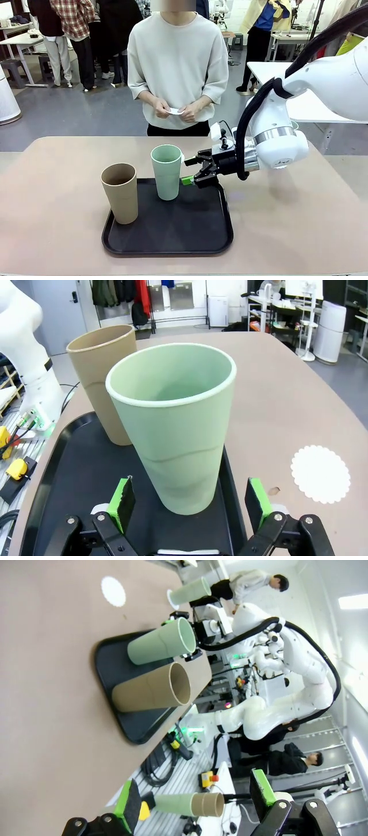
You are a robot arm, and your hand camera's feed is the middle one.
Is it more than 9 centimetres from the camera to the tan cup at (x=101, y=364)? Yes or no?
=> Yes
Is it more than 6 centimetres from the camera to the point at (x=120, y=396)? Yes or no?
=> Yes
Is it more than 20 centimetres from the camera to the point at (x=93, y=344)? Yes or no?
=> Yes
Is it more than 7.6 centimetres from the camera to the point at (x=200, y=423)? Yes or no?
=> Yes
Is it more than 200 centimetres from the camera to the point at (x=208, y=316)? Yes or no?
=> Yes
